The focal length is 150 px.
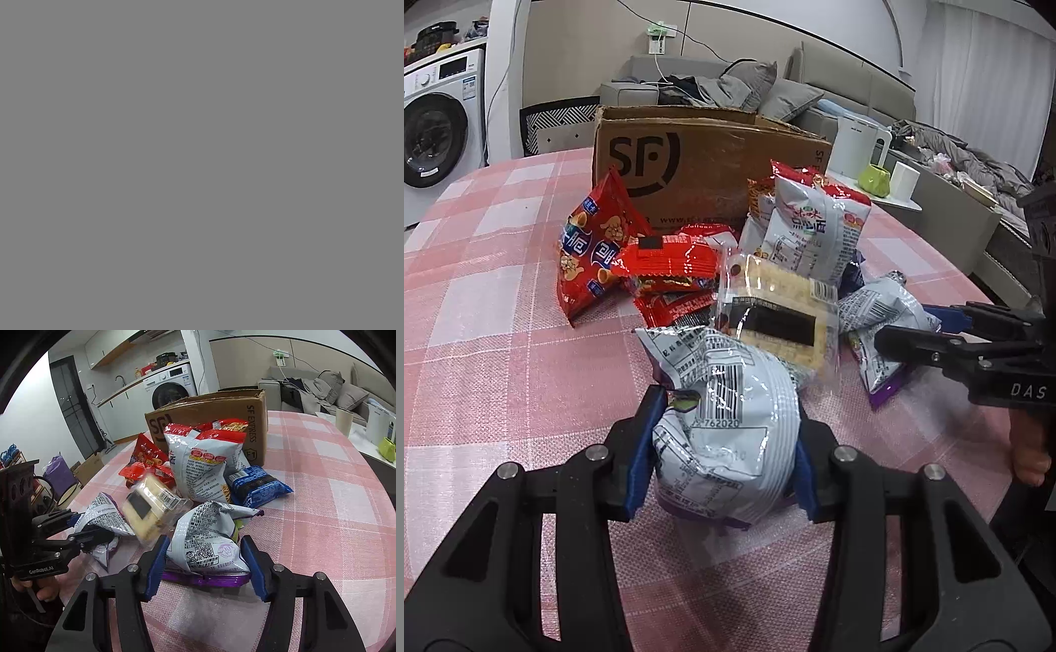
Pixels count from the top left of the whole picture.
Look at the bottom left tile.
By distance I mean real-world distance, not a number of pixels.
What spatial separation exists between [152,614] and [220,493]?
0.158 metres

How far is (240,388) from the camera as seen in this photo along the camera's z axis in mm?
1829

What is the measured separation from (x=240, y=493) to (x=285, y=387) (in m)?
1.646

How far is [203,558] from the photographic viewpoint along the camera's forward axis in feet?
0.314

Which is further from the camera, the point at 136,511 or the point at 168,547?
the point at 136,511

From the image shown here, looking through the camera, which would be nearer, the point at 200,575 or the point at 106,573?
the point at 200,575

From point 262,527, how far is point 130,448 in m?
0.515

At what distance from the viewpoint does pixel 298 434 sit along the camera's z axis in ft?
1.073

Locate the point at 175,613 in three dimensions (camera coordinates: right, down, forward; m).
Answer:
(-0.030, 0.113, 0.120)

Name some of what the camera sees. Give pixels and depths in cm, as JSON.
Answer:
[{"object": "noodle bag", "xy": [206, 464], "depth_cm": 14.9}, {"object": "blue packet", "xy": [257, 484], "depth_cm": 18.2}]

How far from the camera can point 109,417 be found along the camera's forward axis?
2.259 meters

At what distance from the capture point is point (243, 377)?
1.707 metres

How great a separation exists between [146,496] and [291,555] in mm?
159

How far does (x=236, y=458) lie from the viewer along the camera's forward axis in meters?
0.199

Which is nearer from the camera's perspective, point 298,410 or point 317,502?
point 317,502

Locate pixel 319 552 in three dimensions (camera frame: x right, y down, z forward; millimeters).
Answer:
(131, 59, 129)

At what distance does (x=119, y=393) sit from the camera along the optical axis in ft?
5.974

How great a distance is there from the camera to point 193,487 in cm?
16.4
